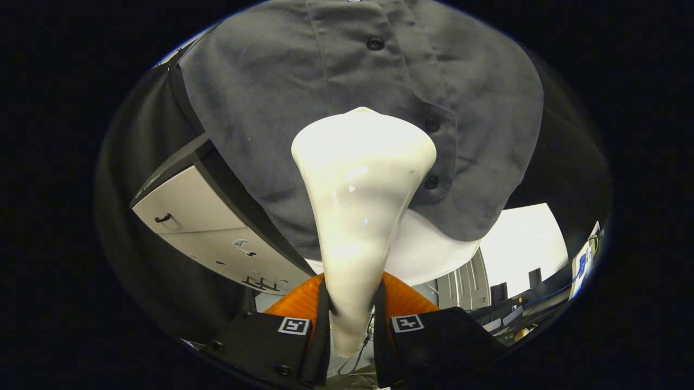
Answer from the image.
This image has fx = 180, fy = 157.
<question>is the white garment steamer at column 357, row 217 further away than 3 inches from cam
A: Yes B: No</question>
<answer>A: Yes</answer>
<question>When you look at this photo, can you tell me which of the two, the point at column 315, row 238 or the button placket at column 428, row 125, is positioned farther away from the camera that took it?
A: the button placket at column 428, row 125 B: the point at column 315, row 238</question>
<answer>B: the point at column 315, row 238</answer>
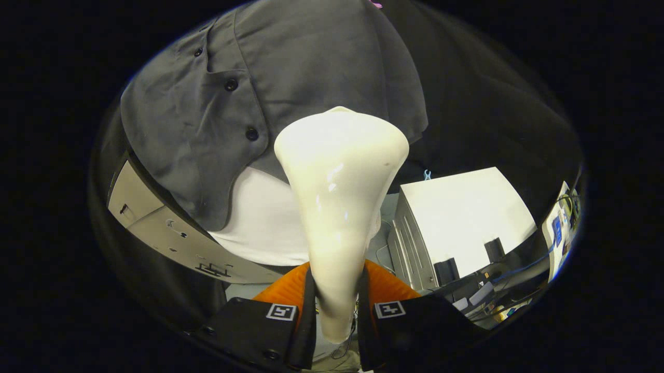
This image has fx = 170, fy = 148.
<question>is the white box at column 467, row 217 further away than 10 inches from cam
A: No B: Yes</question>
<answer>B: Yes</answer>
<question>When you look at this photo, can you tell me which of the two, the button placket at column 238, row 109 or the white undershirt at column 264, row 217, is positioned farther away from the camera that took it?
A: the button placket B: the white undershirt</question>
<answer>B: the white undershirt</answer>
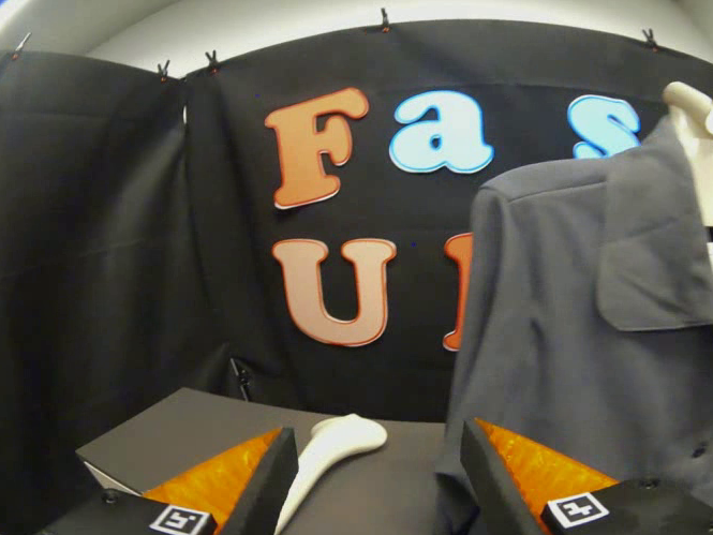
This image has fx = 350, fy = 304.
<question>is the steamer at column 328, row 457 further away than 30 inches from cam
A: No B: Yes</question>
<answer>A: No</answer>
<question>When you look at this photo, can you tell me which of the two, the grey box at column 367, row 520 or the shirt at column 602, row 339, is positioned farther away from the camera that took it?
A: the grey box B: the shirt</question>
<answer>A: the grey box</answer>
